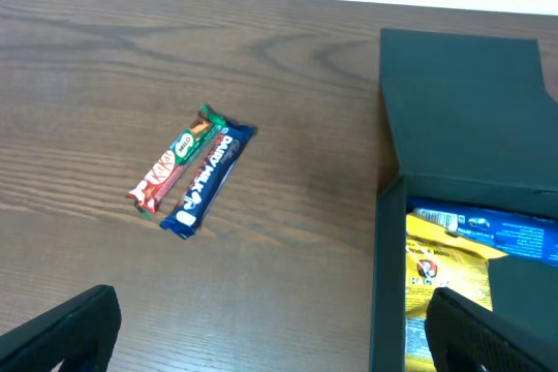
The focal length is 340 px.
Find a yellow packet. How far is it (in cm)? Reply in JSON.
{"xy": [446, 258], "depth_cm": 30.7}
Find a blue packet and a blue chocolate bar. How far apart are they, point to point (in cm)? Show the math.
Blue packet: at (529, 237), depth ≈ 31.2 cm
Blue chocolate bar: at (182, 221), depth ≈ 35.3 cm
Difference across the image ≈ 33.6 cm
Depth difference = 35.3 − 31.2 = 4.1 cm
Distance = √(difference across the image² + depth difference²) = √(33.6² + 4.1²) = 33.8 cm
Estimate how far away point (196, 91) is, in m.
0.43
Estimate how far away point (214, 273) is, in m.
0.35
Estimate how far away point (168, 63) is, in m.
0.45
